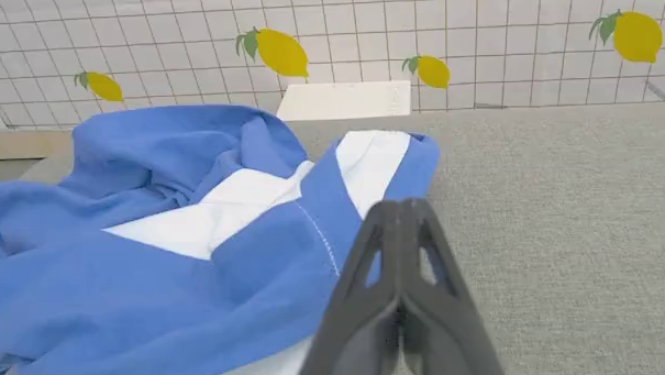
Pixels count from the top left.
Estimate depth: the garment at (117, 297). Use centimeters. Around 20.9 centimeters.
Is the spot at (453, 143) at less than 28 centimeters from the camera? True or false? false
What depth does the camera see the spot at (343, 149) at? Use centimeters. It's 24.7 centimeters away.
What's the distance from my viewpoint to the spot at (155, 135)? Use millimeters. The spot at (155, 135) sits about 336 millimeters away.
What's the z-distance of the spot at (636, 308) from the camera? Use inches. About 9.3 inches from the camera.
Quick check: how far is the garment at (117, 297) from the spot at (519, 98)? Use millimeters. That's roughly 848 millimeters.
